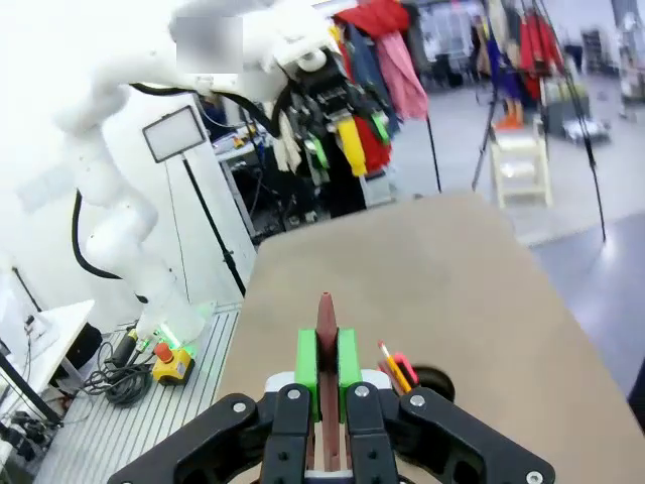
### Tell me how far into the scene point (532,119) sits, measured from the camera.
A: 6.13 metres B: 9.84 metres C: 3.82 metres
C

### Point (449,172): how much farther than point (363,57)?
A: 2.55 metres B: 1.59 metres C: 0.99 metres D: 0.62 metres
B

### What's the distance to point (89,357) from the camera position?
A: 2.76 metres B: 1.39 metres
B

### Which is at a greater distance from the camera, point (518,130) or point (469,290)?
A: point (518,130) B: point (469,290)
A

### Give me the direct distance from point (77,182) to point (532,119).
A: 8.50 metres B: 4.68 metres
B

### Tell me how far into the scene point (77,182) sits, measured from the camera.
A: 1.14 metres B: 0.70 metres C: 1.84 metres
B

### need distance point (469,290) to point (89,357)
A: 1.60 metres B: 0.75 metres
A

